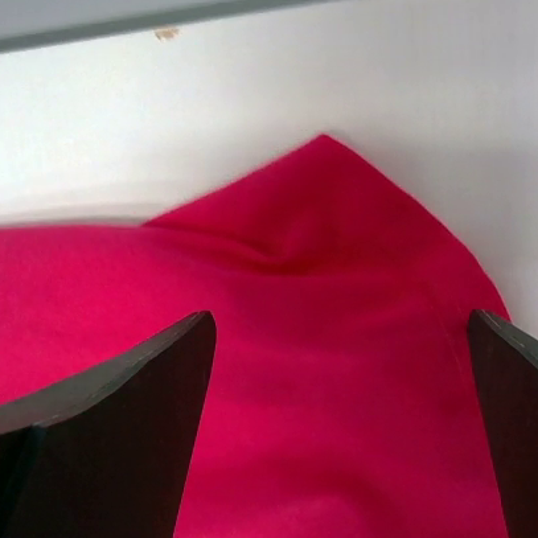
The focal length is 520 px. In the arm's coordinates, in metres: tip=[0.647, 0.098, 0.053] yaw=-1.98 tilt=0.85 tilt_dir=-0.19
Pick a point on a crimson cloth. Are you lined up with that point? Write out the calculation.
Crimson cloth: at (340, 460)
Spot straight below the gripper: (360, 310)
Error right in the picture ≈ -0.008 m
Error up in the picture ≈ -0.054 m
Picture right, in the arm's axes = (cos(yaw), sin(yaw)) = (cos(-1.98), sin(-1.98)) = (-0.398, -0.917)
Picture up, in the arm's axes = (-sin(yaw), cos(yaw)) = (0.917, -0.398)
Move = error right × picture right + error up × picture up = -0.008 × (-0.398, -0.917) + (-0.054) × (0.917, -0.398) = (-0.046, 0.029) m
New position = tip + move = (0.647, 0.098) + (-0.046, 0.029) = (0.601, 0.127) m
Distance to move = √((-0.046)² + 0.029²) = 0.054 m
Lined up (within 0.02 m)? 0.054 ≥ 0.02, so no
